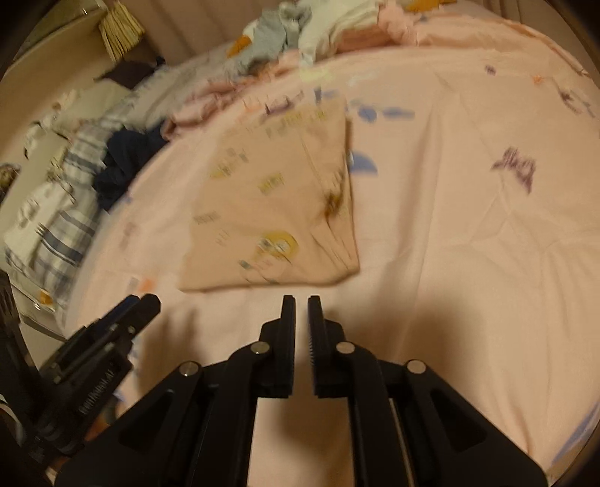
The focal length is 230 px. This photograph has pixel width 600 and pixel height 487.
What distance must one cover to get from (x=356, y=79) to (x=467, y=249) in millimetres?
341

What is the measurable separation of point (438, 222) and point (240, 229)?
163 mm

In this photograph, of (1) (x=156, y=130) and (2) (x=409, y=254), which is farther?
(1) (x=156, y=130)

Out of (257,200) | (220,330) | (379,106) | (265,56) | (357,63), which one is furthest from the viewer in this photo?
(265,56)

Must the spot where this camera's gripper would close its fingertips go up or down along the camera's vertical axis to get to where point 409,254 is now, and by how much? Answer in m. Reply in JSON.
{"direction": "up", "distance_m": 0.030}

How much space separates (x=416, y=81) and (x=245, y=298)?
0.375 metres

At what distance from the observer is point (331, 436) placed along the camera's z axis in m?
0.105

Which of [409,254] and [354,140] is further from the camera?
[354,140]

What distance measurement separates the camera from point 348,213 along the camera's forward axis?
0.174 metres

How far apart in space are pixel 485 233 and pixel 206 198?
272 mm

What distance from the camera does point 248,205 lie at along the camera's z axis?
208mm

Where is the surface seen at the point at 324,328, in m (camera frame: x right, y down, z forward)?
(0.010, 0.035, 0.091)

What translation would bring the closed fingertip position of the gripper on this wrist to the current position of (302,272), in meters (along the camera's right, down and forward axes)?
(0.000, -0.016, 0.036)

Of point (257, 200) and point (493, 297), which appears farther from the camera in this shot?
point (257, 200)

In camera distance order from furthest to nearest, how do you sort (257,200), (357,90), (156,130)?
(156,130)
(357,90)
(257,200)

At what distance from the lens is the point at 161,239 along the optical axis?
27.9cm

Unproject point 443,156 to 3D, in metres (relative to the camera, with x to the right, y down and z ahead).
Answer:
(0.129, -0.080, 0.168)

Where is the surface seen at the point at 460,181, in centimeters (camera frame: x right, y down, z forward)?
(13.1, -5.2, 15.1)

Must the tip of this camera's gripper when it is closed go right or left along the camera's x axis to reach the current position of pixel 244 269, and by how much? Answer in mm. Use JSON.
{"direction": "left", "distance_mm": 47}

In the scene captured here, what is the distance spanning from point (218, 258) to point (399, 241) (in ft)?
0.508

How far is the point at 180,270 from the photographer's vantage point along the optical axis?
0.753 feet

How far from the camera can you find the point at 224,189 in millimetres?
236

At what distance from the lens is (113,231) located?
40.1 cm

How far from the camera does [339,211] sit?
0.574ft

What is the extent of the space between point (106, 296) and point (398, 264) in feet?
1.411

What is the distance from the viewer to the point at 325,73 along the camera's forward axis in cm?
35.4

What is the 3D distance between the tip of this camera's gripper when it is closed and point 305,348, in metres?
0.035
